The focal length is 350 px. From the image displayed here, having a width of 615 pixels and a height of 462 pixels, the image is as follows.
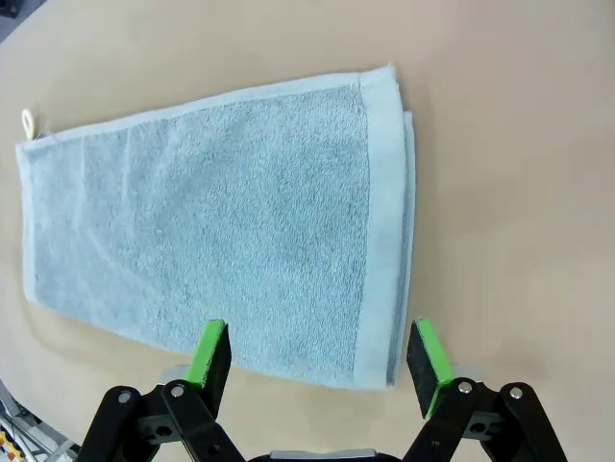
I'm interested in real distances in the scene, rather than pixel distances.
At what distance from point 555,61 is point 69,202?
1.181 feet

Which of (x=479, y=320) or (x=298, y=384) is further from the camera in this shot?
(x=298, y=384)

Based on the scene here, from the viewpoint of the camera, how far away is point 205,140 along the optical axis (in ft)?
0.646

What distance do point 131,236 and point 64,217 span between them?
90mm

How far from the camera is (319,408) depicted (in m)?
0.225

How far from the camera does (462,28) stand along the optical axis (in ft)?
0.469

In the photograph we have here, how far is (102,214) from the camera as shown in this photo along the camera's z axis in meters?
0.237

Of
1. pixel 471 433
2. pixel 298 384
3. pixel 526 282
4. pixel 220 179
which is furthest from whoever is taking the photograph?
pixel 298 384

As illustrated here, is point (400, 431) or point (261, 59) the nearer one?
point (261, 59)

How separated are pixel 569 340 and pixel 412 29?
20.1 cm

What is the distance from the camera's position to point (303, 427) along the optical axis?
0.235 metres

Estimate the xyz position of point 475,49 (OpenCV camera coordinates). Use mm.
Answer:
(85, -95, 144)

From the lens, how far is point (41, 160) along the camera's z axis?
0.820ft

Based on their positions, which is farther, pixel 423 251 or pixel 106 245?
pixel 106 245

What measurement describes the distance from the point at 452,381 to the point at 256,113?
16.3 centimetres

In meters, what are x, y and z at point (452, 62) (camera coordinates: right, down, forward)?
(0.073, -0.088, 0.150)

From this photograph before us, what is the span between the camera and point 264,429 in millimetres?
247

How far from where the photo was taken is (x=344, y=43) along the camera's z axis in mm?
162

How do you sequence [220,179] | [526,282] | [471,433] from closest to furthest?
1. [471,433]
2. [526,282]
3. [220,179]

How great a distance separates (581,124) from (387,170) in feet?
0.372

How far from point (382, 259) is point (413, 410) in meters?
0.111

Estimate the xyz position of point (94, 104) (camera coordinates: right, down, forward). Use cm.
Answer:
(-16.4, -10.2, 21.8)

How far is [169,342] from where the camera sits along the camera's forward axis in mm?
246
